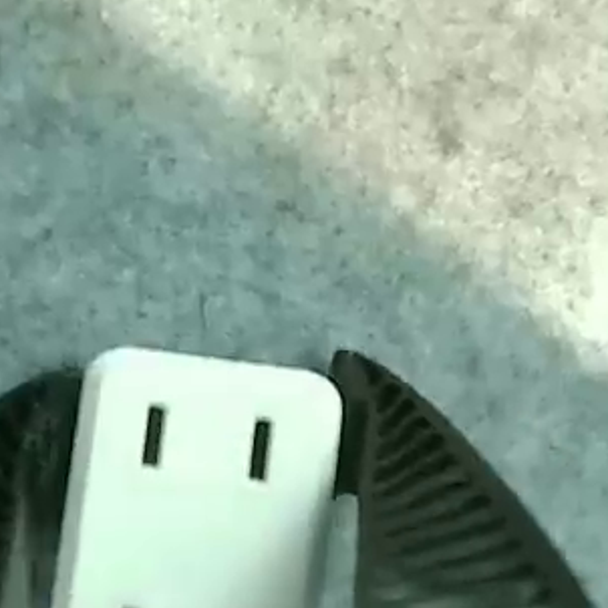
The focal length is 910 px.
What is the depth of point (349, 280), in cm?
15.1
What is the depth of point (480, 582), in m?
0.087
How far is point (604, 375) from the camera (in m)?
0.159
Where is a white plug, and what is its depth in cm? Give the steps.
Pixel: (204, 458)
Endpoints: (64, 515), (324, 547)
Size in pixels = sqrt((324 - 64)**2 + (547 - 515)**2) = 262 px
Real size ~ 3.2 cm
Depth = focal length * real size / size in pixels = 910 * 3.2 / 262 = 11.1 cm
